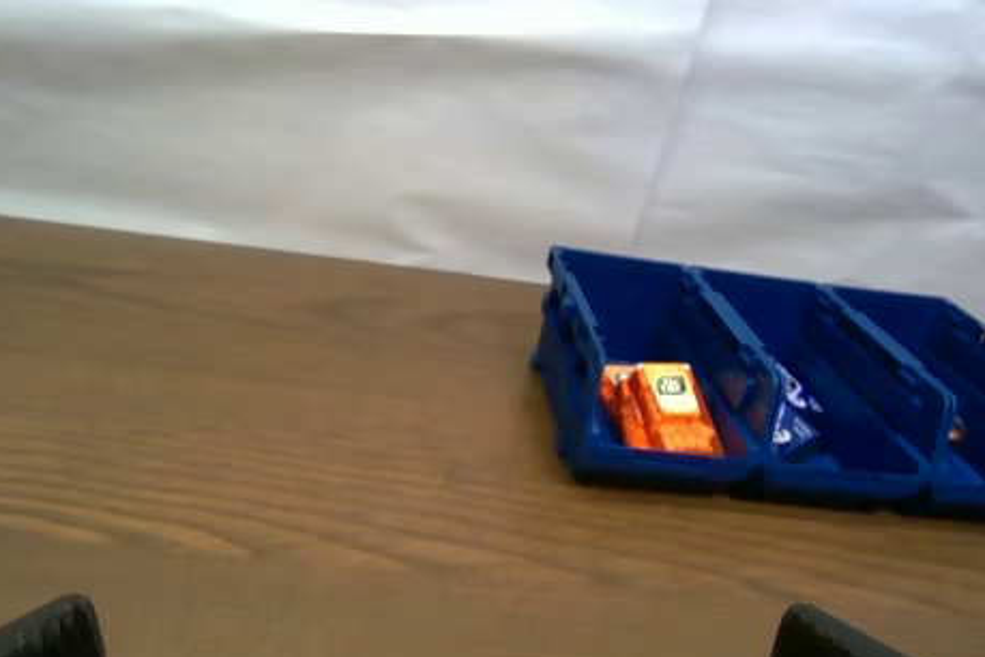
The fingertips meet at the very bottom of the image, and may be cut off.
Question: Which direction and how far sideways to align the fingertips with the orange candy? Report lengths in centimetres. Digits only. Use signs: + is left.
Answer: -12

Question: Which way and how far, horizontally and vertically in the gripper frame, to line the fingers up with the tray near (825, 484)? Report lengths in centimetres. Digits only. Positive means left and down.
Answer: (-21, 15)

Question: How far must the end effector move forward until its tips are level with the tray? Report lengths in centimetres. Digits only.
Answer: 26

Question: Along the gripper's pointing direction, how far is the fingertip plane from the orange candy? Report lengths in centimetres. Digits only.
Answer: 29

